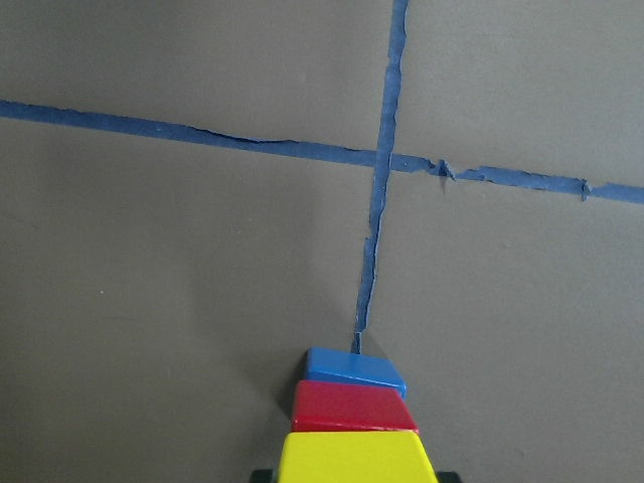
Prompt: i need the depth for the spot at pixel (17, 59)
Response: about 27.5 centimeters

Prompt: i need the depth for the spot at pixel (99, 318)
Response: about 27.7 centimeters

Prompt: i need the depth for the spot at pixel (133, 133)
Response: about 27.7 centimeters

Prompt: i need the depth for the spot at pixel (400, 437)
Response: about 16.2 centimeters

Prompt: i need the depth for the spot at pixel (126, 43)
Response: about 27.7 centimeters

